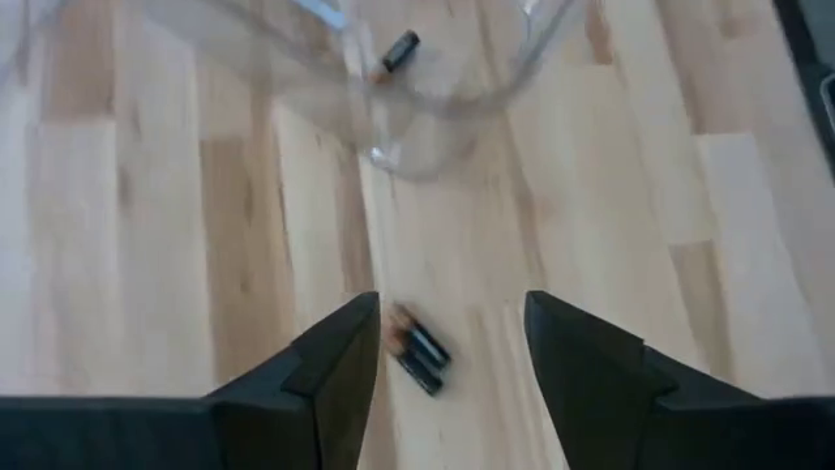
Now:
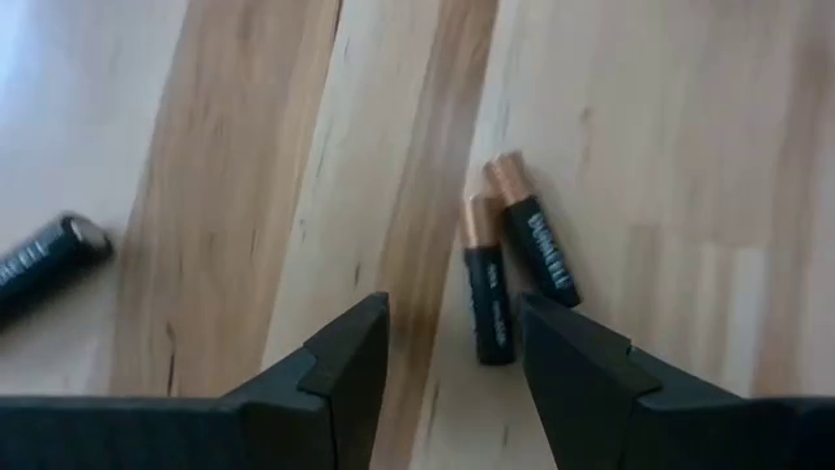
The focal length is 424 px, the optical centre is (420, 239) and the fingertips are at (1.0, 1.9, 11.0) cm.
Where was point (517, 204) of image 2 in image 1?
[407, 327]
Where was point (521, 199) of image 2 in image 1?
[407, 323]
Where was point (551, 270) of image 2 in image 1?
[432, 352]
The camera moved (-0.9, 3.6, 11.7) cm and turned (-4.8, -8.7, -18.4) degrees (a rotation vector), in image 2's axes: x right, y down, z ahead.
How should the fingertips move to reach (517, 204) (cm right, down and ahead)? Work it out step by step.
Match in image 1: (407, 327)
Lens distortion: small
Without the rotation = (407, 327) rotated by (4.8, 8.7, 18.4) degrees = (449, 293)
Parallax in y = 293 - 204 = 89 px
Pixels from centre = 293 - 239 = 54 px
Depth = (focal length * move down - pixels from centre * move ahead) / parallax = (424 * 3.6 - 54 * 11.7) / 89 = (1526.4 - 631.8) / 89 = 894.6 / 89 = 10.1 cm
Right of the camera = (x - centre x) * depth / focal length = (517 - 420) * 10.1 / 424 = 2.3 cm
Down from the camera = (y - centre y) * depth / focal length = (204 - 239) * 10.1 / 424 = -0.8 cm
Offset = (right, down, depth) - fingertips = (2.3, -0.8, 10.1) - (1.0, 1.9, 11.0) = (1.3, -2.7, -0.9) cm
Is that point where the fingertips would close? no
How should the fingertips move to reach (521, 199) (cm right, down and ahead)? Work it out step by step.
Match in image 1: (407, 323)
Lens distortion: small
Without the rotation = (407, 323) rotated by (4.8, 8.7, 18.4) degrees = (450, 289)
Parallax in y = 289 - 199 = 90 px
Pixels from centre = 289 - 239 = 50 px
Depth = (focal length * move down - pixels from centre * move ahead) / parallax = (424 * 3.6 - 50 * 11.7) / 90 = (1526.4 - 585) / 90 = 941.4 / 90 = 10.5 cm
Right of the camera = (x - centre x) * depth / focal length = (521 - 420) * 10.5 / 424 = 2.5 cm
Down from the camera = (y - centre y) * depth / focal length = (199 - 239) * 10.5 / 424 = -1.0 cm
Offset = (right, down, depth) - fingertips = (2.5, -1.0, 10.5) - (1.0, 1.9, 11.0) = (1.5, -2.9, -0.5) cm
Is that point where the fingertips would close? no
